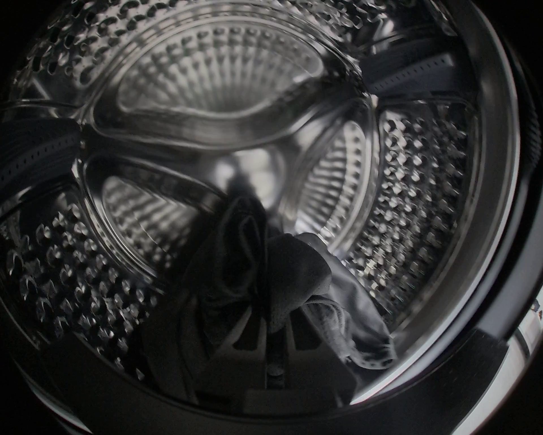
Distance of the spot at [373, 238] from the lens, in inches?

10.2

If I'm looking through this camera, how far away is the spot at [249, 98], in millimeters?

141

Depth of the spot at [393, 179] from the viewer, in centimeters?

22.0

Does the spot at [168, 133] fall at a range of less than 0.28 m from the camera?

yes

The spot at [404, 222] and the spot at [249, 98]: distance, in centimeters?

30.5

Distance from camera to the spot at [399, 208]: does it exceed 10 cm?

yes

